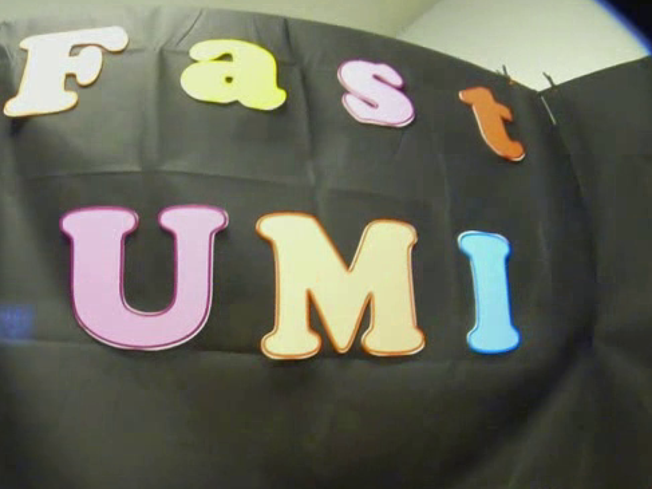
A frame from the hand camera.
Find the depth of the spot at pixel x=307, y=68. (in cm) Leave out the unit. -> 93.3
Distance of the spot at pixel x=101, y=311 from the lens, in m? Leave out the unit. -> 0.644
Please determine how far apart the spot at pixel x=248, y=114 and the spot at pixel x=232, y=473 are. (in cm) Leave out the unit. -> 78.8
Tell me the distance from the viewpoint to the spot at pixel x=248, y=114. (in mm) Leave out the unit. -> 840
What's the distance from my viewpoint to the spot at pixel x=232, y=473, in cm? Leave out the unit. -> 65.0
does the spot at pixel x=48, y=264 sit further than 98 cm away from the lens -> no
